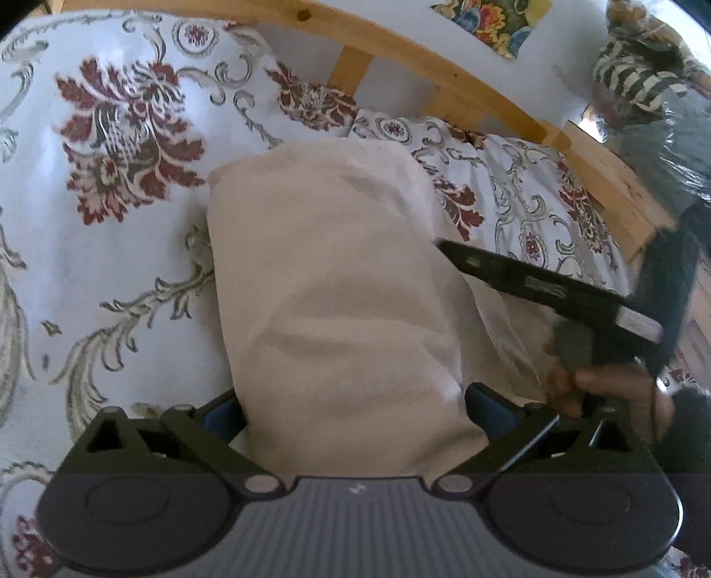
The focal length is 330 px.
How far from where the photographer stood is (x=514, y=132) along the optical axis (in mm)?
592

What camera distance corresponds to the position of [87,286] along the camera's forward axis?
5.53 inches

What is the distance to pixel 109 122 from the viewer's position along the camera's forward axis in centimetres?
16.5

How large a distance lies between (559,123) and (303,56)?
68.3 centimetres

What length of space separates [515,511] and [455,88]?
639mm

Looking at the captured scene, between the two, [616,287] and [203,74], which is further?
[616,287]

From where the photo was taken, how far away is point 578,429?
7.4 centimetres

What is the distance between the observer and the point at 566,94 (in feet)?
1.938

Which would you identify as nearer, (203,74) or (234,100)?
(203,74)

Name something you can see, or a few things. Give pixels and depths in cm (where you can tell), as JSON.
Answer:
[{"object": "wooden bed rail", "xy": [445, 66], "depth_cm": 44.8}, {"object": "beige garment", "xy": [337, 285]}, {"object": "floral bedspread", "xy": [110, 222], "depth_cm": 16.8}]

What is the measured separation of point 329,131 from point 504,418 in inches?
15.86

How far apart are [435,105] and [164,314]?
0.573 meters

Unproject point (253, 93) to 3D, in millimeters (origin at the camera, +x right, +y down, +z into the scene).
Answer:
(-131, -267, 329)

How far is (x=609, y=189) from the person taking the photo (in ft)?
1.778

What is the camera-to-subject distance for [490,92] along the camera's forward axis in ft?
1.663

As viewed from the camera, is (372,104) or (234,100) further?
(372,104)

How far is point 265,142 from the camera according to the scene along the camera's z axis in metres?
0.309

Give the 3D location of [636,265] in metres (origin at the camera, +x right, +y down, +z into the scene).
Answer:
(0.585, -0.094, 0.510)
